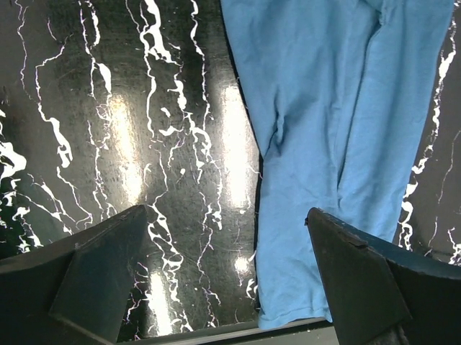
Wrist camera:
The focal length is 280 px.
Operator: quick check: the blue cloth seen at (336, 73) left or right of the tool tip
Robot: right
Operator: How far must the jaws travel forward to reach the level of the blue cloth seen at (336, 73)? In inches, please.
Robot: about 7.1 inches
